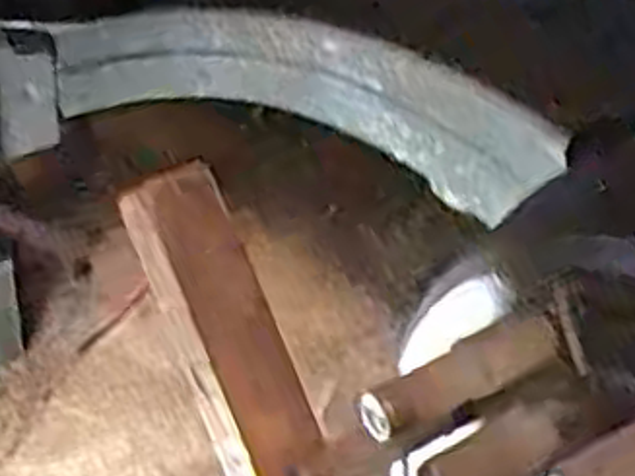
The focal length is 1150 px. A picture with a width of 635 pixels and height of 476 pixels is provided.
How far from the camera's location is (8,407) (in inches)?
48.10

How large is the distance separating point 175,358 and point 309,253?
25.3cm

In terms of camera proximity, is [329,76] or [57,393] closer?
[329,76]

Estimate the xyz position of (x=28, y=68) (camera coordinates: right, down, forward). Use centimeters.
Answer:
(-25.7, -15.0, 101.7)

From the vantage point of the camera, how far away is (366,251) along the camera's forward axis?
1.423 metres

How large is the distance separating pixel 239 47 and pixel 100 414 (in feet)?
1.412

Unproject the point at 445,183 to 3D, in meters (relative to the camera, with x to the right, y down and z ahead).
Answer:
(0.124, -0.053, 1.121)

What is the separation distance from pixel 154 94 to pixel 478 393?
75.6cm

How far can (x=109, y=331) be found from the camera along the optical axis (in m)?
1.354

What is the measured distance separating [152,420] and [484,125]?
1.567 feet

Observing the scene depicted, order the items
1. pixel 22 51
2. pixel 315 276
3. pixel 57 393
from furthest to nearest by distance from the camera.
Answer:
pixel 315 276 → pixel 57 393 → pixel 22 51

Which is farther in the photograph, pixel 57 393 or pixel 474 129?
pixel 57 393

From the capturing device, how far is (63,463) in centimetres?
119.8

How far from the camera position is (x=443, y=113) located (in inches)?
42.25

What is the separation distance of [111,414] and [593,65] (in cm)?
64.4

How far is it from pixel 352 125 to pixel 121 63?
234 mm

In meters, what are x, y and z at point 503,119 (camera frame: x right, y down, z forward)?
(0.172, -0.109, 1.062)

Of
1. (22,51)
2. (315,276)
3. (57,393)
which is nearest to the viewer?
(22,51)

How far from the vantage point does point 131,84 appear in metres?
1.143

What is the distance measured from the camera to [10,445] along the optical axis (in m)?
1.200

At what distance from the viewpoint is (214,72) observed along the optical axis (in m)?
1.128

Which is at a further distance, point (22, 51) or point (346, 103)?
point (346, 103)

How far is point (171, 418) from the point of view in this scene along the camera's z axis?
48.77 inches
